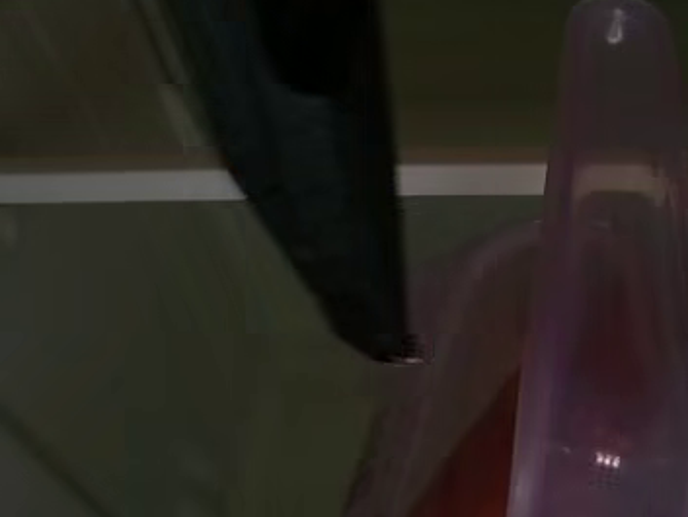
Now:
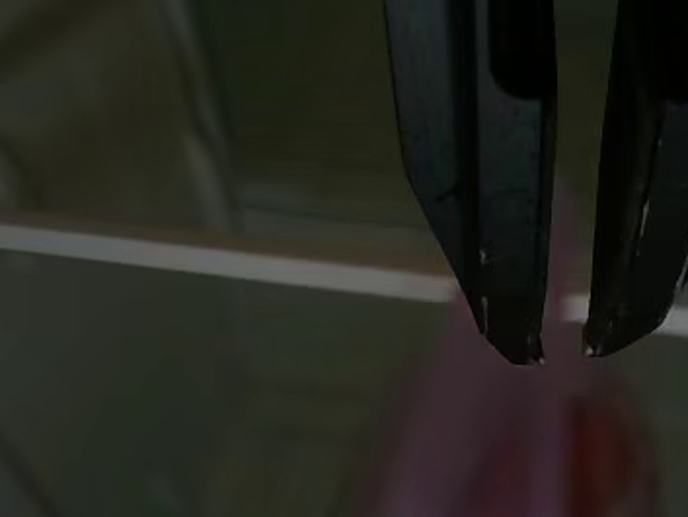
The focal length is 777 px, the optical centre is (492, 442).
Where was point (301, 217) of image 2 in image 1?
hidden
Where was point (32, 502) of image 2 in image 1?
[59, 484]
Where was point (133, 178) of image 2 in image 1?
[110, 136]
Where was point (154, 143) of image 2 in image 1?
[127, 97]
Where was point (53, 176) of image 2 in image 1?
[24, 140]
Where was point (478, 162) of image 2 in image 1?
moved
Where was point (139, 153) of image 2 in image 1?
[112, 109]
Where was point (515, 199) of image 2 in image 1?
moved
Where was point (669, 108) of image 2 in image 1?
on the gripper
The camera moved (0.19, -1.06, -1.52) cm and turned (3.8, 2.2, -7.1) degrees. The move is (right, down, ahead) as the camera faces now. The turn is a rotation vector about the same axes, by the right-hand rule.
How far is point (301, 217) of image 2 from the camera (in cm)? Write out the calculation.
Match in image 1: hidden, so can't triangulate
Depth by eye ≈ 44.1 cm
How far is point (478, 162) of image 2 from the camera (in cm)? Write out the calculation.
Match in image 1: it moved, so can't triangulate
Depth by eye ≈ 7.2 cm
